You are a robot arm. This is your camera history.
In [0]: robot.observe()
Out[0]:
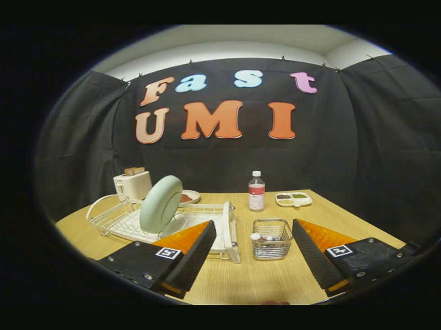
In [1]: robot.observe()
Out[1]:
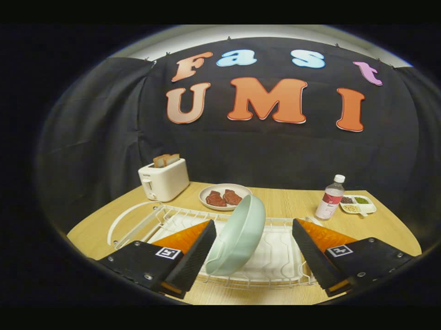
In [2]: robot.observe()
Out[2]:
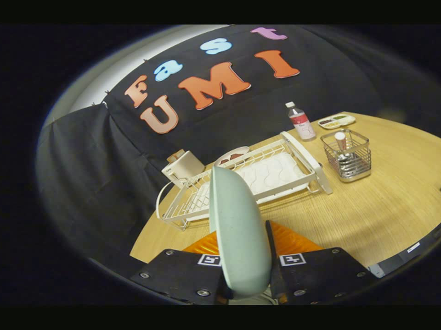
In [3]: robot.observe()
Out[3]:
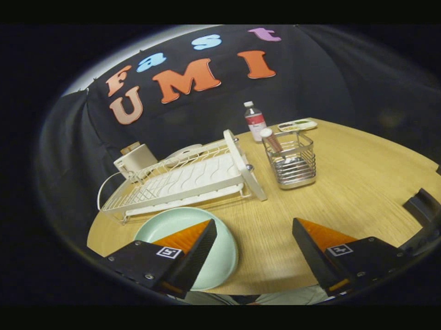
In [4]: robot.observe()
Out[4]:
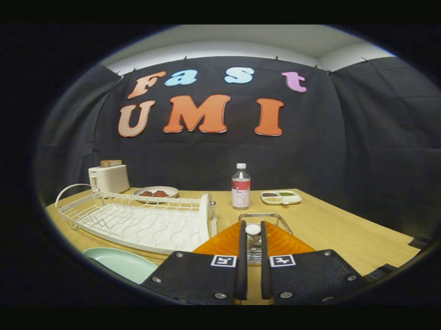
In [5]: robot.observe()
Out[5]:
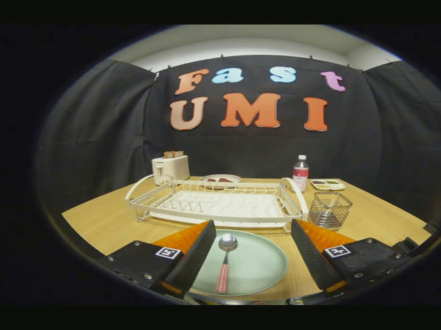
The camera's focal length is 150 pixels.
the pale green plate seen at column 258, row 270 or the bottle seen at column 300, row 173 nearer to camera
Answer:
the pale green plate
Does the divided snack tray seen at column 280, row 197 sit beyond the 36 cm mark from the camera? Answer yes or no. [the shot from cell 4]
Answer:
yes
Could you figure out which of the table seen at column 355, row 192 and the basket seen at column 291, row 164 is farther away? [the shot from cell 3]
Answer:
the basket
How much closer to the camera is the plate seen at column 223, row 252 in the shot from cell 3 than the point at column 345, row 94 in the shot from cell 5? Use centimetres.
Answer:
43.8 cm
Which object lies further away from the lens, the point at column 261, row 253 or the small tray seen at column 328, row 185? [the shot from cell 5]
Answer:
the small tray seen at column 328, row 185
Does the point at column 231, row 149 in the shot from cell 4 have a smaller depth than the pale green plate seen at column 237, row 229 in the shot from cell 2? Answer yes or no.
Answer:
no
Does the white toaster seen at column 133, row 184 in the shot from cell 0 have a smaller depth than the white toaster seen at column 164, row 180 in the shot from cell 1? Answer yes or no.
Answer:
no
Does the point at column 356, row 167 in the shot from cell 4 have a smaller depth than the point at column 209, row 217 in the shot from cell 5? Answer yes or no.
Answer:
no
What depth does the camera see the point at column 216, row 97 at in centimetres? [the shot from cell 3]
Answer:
about 72.2 cm
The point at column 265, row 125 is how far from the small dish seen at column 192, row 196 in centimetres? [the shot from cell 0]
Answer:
about 57.1 cm
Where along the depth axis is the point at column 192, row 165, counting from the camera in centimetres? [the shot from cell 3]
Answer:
about 53.2 cm
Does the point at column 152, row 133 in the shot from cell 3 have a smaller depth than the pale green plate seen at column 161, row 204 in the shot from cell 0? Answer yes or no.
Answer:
no
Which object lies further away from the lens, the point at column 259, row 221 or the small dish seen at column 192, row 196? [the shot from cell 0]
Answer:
the small dish seen at column 192, row 196
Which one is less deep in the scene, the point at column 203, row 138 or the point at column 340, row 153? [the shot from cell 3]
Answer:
the point at column 340, row 153
